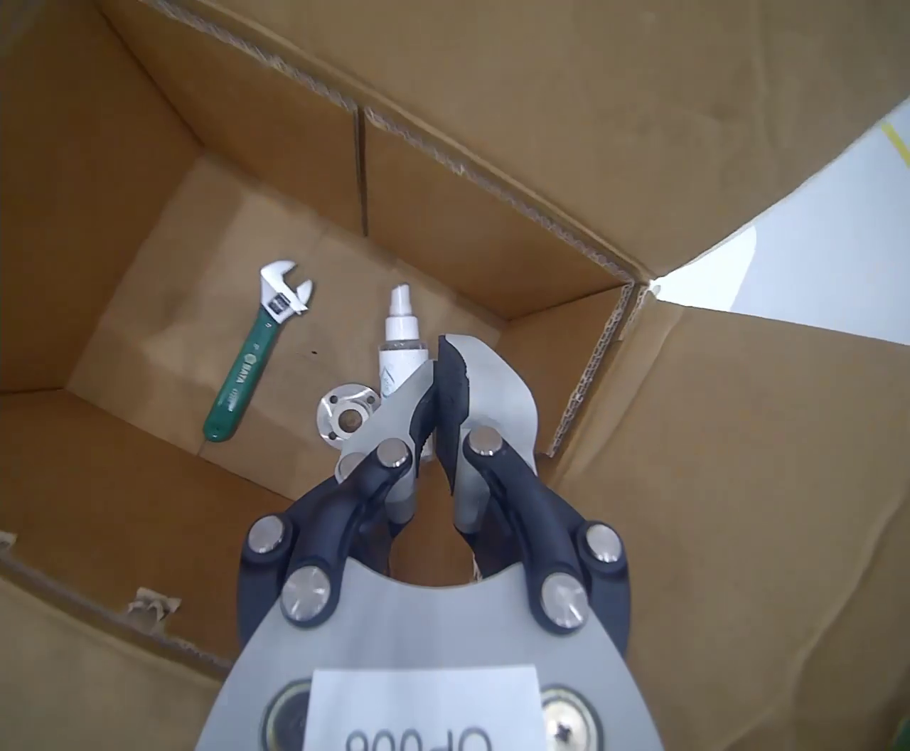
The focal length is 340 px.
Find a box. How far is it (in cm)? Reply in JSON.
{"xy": [185, 147], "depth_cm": 24.8}
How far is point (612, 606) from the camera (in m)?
0.060
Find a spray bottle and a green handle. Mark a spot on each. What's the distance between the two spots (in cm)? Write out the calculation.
Spray bottle: pixel (402, 353), depth ≈ 25.5 cm
Green handle: pixel (222, 421), depth ≈ 26.7 cm
Gap across the image ≈ 15.3 cm
Depth gap = 26.7 − 25.5 = 1.2 cm
Total distance = √(gap across the image² + depth gap²) = √(15.3² + 1.2²) = 15.3 cm
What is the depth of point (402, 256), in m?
0.289
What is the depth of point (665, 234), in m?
0.137
